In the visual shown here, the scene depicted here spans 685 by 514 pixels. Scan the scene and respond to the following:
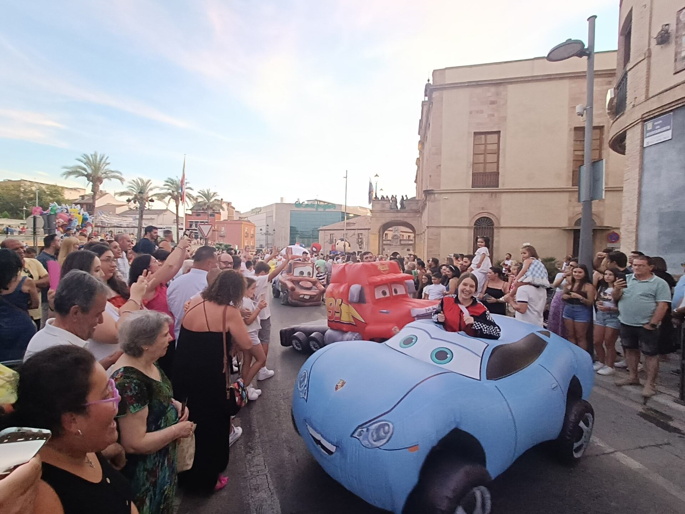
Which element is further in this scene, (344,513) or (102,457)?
(344,513)

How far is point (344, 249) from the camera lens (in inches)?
1170

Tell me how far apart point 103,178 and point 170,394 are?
142 ft

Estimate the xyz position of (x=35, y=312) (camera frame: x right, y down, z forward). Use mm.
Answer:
(-4200, 763, 5262)

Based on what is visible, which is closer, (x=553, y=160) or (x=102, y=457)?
(x=102, y=457)

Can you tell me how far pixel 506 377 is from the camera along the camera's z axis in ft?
10.2

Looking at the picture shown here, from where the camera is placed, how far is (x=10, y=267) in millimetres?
3318

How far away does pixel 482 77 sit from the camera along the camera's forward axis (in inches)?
897

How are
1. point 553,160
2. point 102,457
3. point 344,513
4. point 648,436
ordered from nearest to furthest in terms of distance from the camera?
point 102,457 → point 344,513 → point 648,436 → point 553,160

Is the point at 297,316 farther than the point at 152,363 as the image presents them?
Yes

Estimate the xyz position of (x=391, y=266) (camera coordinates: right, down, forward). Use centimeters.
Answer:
(93, 17, 738)

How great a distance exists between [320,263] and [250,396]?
11133 mm

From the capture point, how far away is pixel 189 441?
96.0 inches

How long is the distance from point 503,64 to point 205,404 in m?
25.5

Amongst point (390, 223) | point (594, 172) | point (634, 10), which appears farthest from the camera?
point (390, 223)

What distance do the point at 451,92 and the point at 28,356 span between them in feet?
81.5

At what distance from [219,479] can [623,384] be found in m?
5.82

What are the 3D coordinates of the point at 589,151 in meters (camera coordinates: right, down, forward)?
(5.58, -2.38, 8.68)

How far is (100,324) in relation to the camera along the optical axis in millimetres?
2705

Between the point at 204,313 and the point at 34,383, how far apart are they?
182 cm

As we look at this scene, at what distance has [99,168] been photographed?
37938 mm

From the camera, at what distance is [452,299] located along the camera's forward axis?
3.67 meters

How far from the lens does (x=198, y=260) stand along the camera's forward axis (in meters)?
4.58
